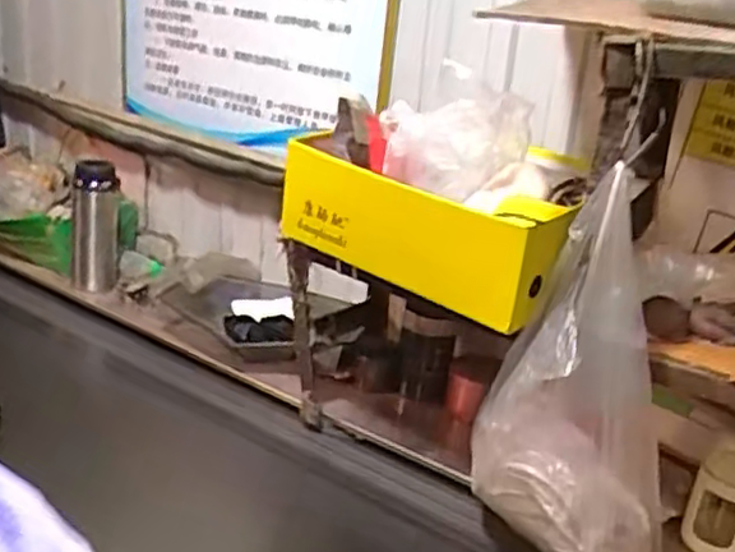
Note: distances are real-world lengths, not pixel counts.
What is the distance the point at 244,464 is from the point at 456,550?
0.292 meters

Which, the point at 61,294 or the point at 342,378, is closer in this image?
the point at 342,378

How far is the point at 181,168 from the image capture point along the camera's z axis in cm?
145.4

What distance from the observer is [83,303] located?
54.70 inches

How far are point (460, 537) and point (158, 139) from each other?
91.1cm

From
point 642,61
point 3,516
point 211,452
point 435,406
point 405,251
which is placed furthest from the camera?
point 435,406

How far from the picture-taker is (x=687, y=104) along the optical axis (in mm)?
987

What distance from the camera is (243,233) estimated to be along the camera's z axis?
1432 millimetres

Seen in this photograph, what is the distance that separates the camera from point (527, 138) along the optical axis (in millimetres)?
960

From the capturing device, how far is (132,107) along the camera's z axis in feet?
4.814

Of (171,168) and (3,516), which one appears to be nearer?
(3,516)

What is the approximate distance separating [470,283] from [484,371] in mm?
367

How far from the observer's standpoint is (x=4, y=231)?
4.787ft

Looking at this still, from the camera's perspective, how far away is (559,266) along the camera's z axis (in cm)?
81.4

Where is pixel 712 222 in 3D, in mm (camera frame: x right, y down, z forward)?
(431, -66, 1005)

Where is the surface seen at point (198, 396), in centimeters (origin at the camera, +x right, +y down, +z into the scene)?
(-25.0, 17.8, 117.8)

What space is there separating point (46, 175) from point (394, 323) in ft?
2.481

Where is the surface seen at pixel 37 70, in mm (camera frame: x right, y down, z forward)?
(-650, -404, 1579)

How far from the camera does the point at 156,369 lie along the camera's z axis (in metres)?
1.237

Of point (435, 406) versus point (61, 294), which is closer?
point (435, 406)

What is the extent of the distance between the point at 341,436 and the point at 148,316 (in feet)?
1.400

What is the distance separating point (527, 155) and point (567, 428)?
1.164 ft

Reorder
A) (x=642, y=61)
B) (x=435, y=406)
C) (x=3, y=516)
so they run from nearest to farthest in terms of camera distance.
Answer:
1. (x=3, y=516)
2. (x=642, y=61)
3. (x=435, y=406)
